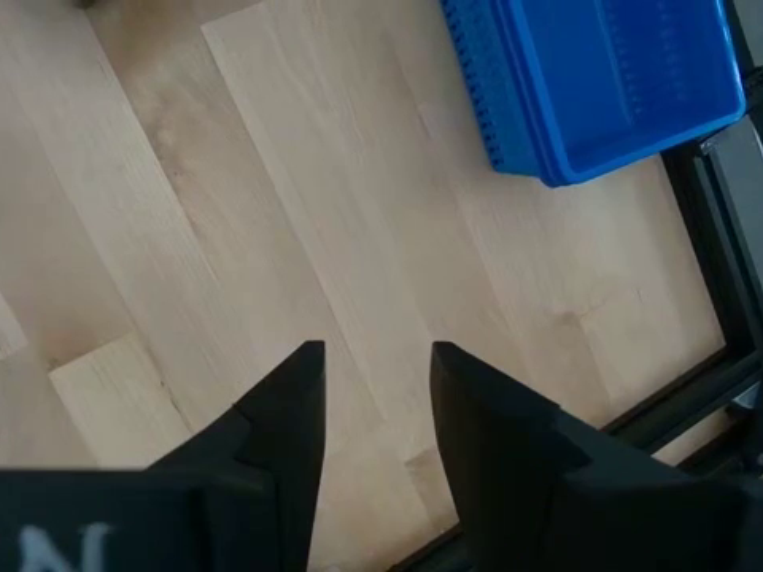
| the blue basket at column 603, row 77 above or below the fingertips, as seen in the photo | above |
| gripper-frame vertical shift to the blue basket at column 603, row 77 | up 6.6 cm |
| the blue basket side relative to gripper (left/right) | right |
